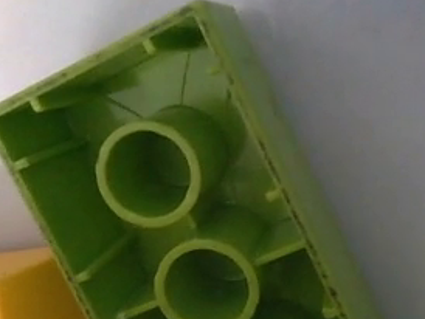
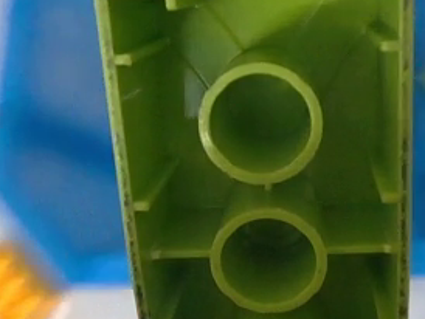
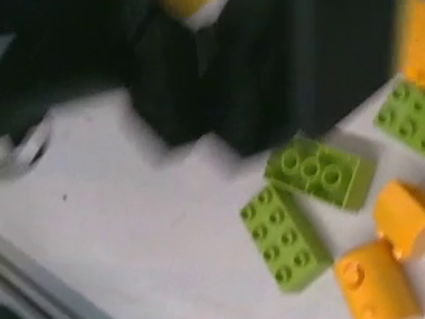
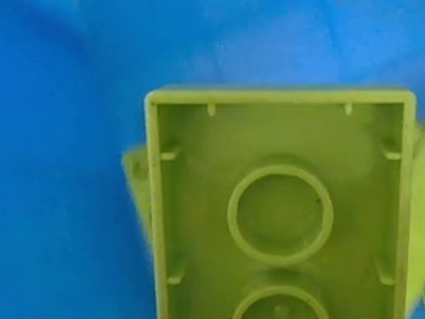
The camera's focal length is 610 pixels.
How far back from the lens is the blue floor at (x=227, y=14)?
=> Depth: 21.2 centimeters.
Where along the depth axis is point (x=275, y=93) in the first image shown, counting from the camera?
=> 9.1 centimeters.
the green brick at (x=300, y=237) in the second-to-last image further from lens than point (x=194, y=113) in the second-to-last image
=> yes
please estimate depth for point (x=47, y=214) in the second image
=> Point (x=47, y=214) in the second image sits about 27.1 centimeters away.
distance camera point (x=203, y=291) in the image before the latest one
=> 43.1 centimeters.
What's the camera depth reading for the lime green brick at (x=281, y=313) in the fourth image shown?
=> Around 8.3 centimeters.
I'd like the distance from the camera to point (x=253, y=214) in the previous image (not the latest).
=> Depth: 38.7 centimeters.
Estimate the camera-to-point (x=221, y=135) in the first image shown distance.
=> About 8.7 centimeters from the camera.
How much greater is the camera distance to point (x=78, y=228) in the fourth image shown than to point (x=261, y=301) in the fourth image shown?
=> Point (x=78, y=228) in the fourth image shown sits 9.0 centimeters further back.
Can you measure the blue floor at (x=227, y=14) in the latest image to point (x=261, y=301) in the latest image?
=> approx 14.7 centimeters
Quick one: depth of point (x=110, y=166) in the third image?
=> It's roughly 52.4 centimeters from the lens.
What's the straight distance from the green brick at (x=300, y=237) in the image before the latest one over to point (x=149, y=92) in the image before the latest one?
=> They're about 20.7 centimeters apart.
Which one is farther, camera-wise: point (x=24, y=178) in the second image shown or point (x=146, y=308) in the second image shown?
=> That would be point (x=24, y=178) in the second image shown.
